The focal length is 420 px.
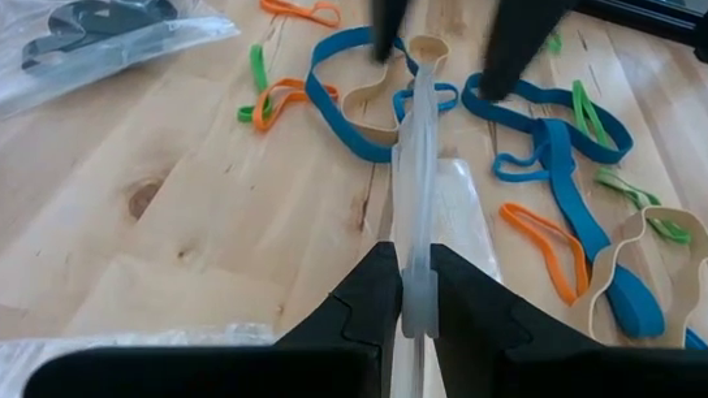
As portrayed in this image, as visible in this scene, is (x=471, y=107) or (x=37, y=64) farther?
(x=471, y=107)

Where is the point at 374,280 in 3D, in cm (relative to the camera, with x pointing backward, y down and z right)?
(-8.3, 1.6, 0.4)

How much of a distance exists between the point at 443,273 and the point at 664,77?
1.669ft

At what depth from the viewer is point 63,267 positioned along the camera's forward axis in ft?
0.663

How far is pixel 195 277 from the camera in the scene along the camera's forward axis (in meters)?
0.210

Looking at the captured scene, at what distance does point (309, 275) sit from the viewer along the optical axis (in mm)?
221

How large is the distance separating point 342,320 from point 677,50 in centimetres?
63.4

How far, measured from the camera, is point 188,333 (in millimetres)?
193

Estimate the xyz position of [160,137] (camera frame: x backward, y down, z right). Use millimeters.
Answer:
(-263, -38, -118)

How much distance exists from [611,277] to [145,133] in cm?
28.7

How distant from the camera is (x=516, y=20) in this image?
0.304ft

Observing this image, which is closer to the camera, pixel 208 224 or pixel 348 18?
pixel 208 224

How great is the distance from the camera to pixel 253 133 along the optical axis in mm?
279

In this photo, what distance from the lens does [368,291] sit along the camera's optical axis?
7.7cm

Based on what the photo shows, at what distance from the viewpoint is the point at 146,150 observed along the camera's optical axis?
0.836 ft

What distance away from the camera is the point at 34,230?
8.31 inches

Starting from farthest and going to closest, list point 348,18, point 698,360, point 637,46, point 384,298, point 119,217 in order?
point 637,46 → point 348,18 → point 119,217 → point 384,298 → point 698,360

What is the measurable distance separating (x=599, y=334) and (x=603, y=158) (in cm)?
15.5

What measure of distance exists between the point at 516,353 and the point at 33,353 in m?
0.198

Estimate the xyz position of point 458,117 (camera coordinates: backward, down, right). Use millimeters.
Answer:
(-329, -64, 83)

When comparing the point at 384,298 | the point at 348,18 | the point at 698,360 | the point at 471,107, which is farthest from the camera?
the point at 348,18

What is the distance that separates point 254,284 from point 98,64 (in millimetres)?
178

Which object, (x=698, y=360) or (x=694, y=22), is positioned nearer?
(x=698, y=360)
